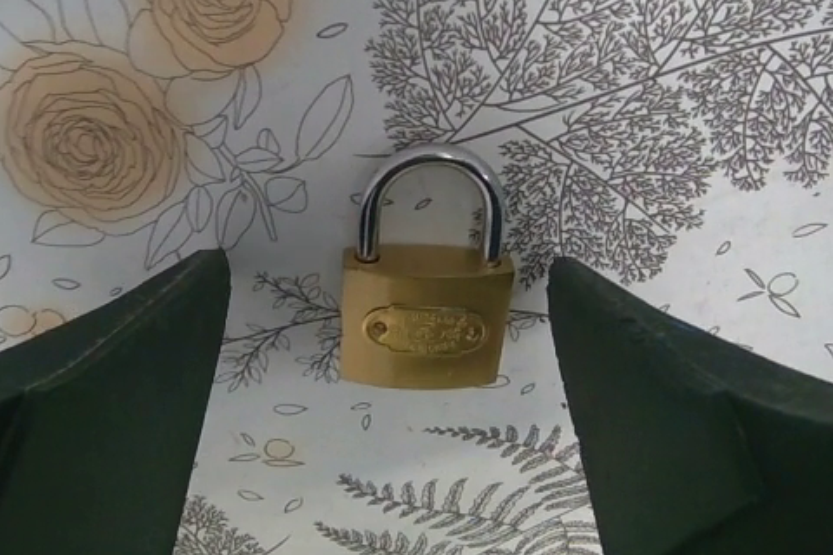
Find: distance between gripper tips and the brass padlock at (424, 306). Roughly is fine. 0.01 metres
